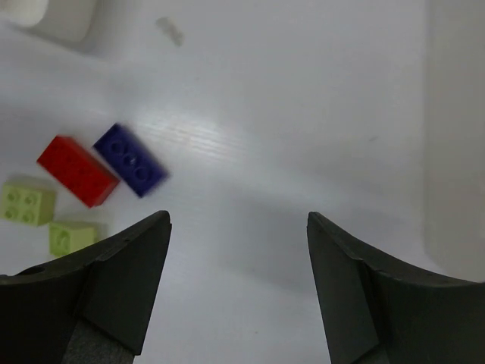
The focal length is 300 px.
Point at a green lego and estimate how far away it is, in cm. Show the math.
Pixel: (26, 205)
Edges: (24, 223), (30, 187)
Size in the image = sqrt((30 - 24)**2 + (223 - 187)**2) = 36 px
Actual size ~ 3.2 cm
Distance = focal length * actual size / size in the image = 300 * 3.2 / 36 = 26.7 cm
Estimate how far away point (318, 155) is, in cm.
26.5
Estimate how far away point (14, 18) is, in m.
0.208
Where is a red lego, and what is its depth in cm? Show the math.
Pixel: (64, 158)
Edges: (49, 145), (107, 196)
Size in the image = sqrt((107 - 49)**2 + (196 - 145)**2) = 77 px
Actual size ~ 6.5 cm
Distance = focal length * actual size / size in the image = 300 * 6.5 / 77 = 25.3 cm
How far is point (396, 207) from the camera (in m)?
0.265
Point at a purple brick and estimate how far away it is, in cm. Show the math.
Pixel: (130, 159)
Edges: (106, 133), (155, 186)
Size in the image = sqrt((155 - 106)**2 + (186 - 133)**2) = 72 px
Actual size ~ 6.4 cm
Distance = focal length * actual size / size in the image = 300 * 6.4 / 72 = 26.7 cm
